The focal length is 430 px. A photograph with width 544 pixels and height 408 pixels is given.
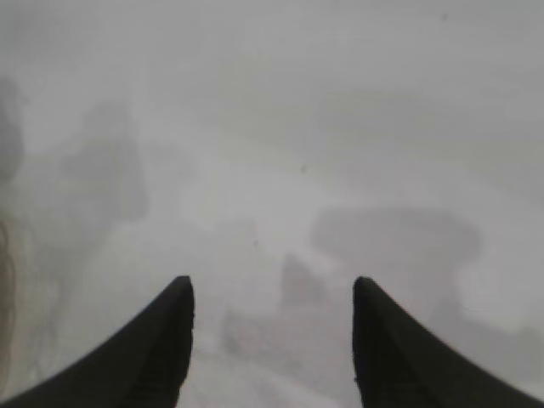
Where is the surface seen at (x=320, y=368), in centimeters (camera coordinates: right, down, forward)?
(2.7, 10.0, 25.3)

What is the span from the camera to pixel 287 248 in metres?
0.271

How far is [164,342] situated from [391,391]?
4.8 centimetres

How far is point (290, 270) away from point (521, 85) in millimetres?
173

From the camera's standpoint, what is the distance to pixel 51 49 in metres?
0.356

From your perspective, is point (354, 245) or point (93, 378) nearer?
point (93, 378)

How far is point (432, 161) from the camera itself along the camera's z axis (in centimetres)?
25.8

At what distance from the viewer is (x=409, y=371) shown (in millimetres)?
81

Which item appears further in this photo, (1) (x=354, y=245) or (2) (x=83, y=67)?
(2) (x=83, y=67)

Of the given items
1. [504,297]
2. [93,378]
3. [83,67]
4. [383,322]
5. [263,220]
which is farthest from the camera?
[83,67]

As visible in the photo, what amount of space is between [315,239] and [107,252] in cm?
14.6

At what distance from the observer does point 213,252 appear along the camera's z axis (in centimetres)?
28.3

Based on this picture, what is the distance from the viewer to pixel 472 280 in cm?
24.0

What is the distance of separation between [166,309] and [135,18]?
303 millimetres

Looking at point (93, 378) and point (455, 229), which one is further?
point (455, 229)

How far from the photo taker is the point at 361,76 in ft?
0.921

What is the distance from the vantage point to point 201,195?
29.4 centimetres

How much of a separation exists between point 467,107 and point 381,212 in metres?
0.080

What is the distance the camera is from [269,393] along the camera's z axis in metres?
0.258

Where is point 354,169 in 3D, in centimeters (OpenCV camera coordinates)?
(4.9, -1.6, 27.0)

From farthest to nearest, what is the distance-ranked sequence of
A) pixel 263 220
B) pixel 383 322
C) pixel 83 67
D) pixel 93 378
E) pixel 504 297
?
pixel 83 67
pixel 263 220
pixel 504 297
pixel 383 322
pixel 93 378

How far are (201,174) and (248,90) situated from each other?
0.219 feet

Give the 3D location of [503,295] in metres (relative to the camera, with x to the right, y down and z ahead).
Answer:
(0.122, 0.054, 0.235)
